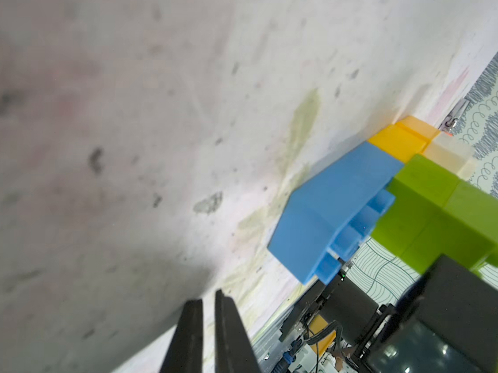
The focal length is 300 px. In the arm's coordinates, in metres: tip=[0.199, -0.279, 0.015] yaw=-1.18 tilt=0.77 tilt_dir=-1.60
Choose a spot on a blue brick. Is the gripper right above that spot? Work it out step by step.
Blue brick: at (337, 205)
Going straight down, the gripper lands at: (198, 302)
Error right in the picture ≈ 0.053 m
Error up in the picture ≈ 0.016 m
Picture right, in the arm's axes = (cos(yaw), sin(yaw)) = (cos(-1.18), sin(-1.18)) = (0.381, -0.925)
Picture up, in the arm's axes = (-sin(yaw), cos(yaw)) = (0.925, 0.381)
Move = error right × picture right + error up × picture up = 0.053 × (0.381, -0.925) + 0.016 × (0.925, 0.381) = (0.035, -0.043) m
Target = tip + move = (0.199, -0.279) + (0.035, -0.043) = (0.234, -0.322) m
Distance to move = √(0.035² + (-0.043)²) = 0.055 m
Lined up (within 0.02 m)? 0.055 ≥ 0.02, so no
